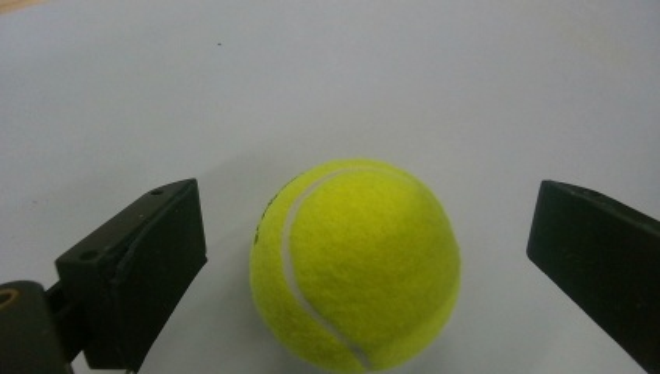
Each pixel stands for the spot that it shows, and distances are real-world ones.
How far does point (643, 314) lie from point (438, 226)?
4.3cm

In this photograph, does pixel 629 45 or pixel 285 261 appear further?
pixel 629 45

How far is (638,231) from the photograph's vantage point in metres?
0.067

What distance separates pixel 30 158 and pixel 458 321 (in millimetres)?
187

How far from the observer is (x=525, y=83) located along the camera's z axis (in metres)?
0.213

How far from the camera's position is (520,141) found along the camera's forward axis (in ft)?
0.645

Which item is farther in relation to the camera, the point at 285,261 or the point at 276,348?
the point at 276,348

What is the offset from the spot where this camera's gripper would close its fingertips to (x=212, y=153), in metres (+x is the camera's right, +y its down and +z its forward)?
(-0.061, -0.017, 0.035)

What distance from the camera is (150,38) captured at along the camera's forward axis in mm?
156

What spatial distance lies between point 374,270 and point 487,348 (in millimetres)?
107

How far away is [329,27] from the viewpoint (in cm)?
18.6

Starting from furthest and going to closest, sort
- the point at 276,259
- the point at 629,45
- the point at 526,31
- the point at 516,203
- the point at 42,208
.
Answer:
1. the point at 629,45
2. the point at 526,31
3. the point at 516,203
4. the point at 42,208
5. the point at 276,259

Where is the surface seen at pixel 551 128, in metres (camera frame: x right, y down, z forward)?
(0.136, -0.036, 0.207)

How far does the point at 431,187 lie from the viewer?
0.558 feet

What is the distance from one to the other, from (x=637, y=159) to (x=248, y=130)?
24.6 centimetres

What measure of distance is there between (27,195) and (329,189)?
0.117 m

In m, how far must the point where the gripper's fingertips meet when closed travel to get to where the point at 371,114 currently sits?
0.075

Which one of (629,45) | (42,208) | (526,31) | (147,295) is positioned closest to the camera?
(147,295)

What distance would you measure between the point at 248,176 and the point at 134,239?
0.083m

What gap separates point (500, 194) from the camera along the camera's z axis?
0.592 feet

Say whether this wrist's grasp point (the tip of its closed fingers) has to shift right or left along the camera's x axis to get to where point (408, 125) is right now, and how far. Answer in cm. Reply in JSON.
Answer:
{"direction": "right", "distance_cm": 3.2}

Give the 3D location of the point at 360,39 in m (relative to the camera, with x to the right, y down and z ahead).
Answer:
(0.017, -0.083, 0.189)

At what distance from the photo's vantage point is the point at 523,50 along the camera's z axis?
0.223 m

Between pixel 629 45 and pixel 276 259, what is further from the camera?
pixel 629 45

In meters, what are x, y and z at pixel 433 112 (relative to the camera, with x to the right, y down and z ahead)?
(0.057, -0.041, 0.186)

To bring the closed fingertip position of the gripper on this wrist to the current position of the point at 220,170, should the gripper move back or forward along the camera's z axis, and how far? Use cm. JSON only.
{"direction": "forward", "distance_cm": 3.4}

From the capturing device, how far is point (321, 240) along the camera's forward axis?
0.083 m
